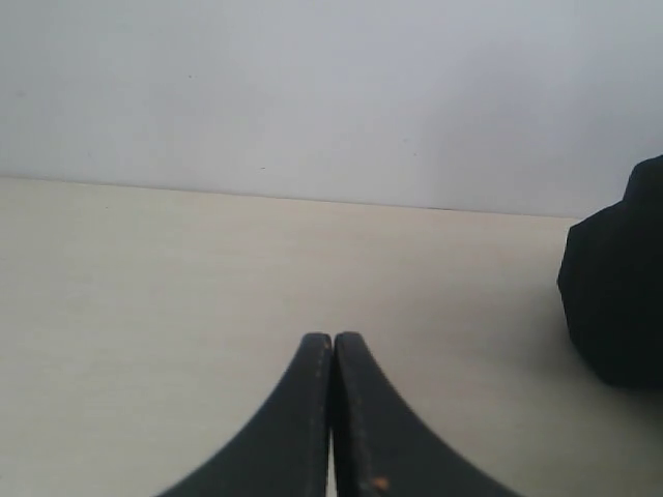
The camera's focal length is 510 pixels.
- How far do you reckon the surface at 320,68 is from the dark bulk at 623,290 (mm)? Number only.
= 414
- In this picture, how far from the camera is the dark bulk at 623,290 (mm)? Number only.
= 391
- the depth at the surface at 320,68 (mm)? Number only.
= 630
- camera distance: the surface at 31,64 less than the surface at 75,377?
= No
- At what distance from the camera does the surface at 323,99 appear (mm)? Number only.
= 652
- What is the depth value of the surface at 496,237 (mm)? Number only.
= 665
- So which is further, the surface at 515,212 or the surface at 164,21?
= surface at 515,212
